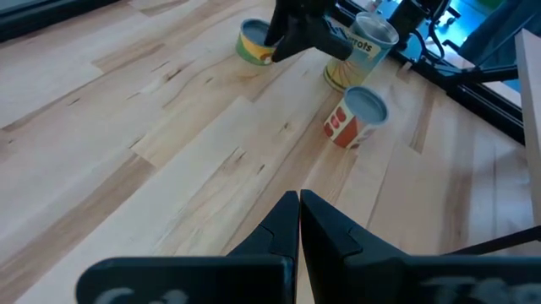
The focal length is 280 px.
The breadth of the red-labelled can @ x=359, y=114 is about 57 millimeters.
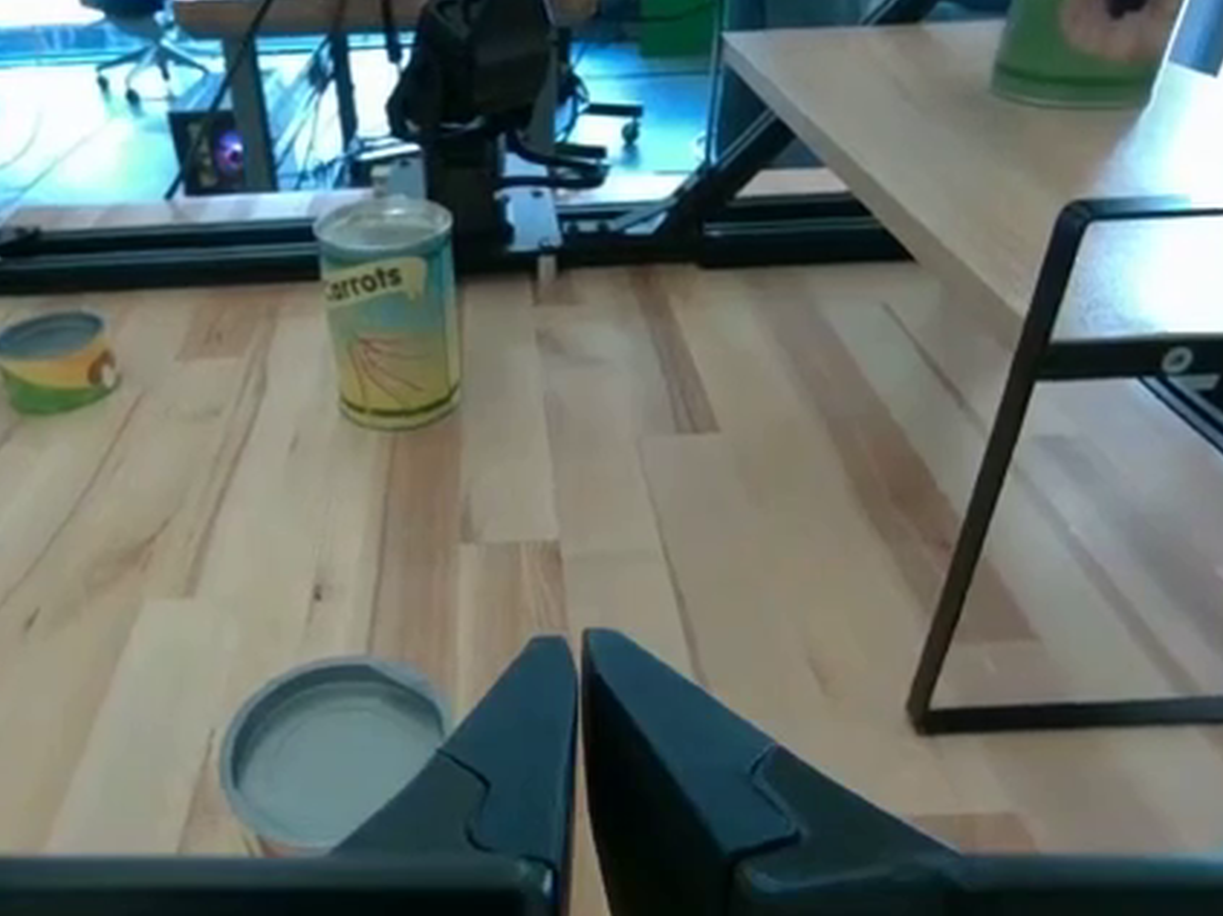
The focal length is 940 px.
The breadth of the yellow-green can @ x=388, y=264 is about 63 millimeters.
